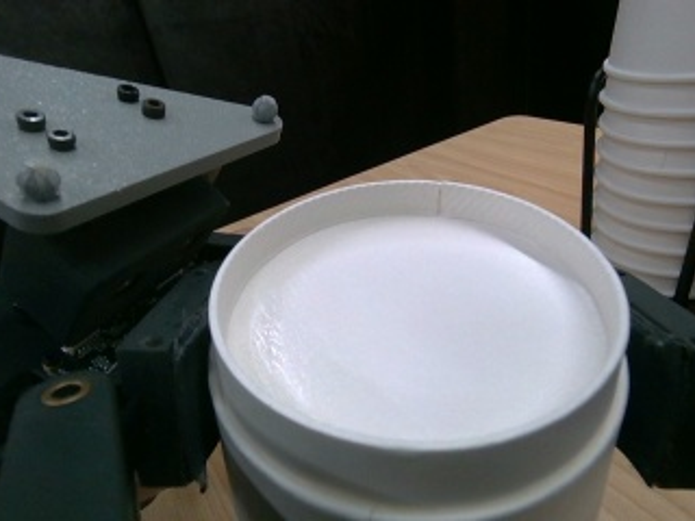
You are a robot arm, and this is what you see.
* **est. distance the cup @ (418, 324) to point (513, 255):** 0.023m
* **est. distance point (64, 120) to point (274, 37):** 1.147m
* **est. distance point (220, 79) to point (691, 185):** 1.074m
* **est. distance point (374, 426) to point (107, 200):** 0.057m
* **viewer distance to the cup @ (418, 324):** 0.075m
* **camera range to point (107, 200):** 0.080m
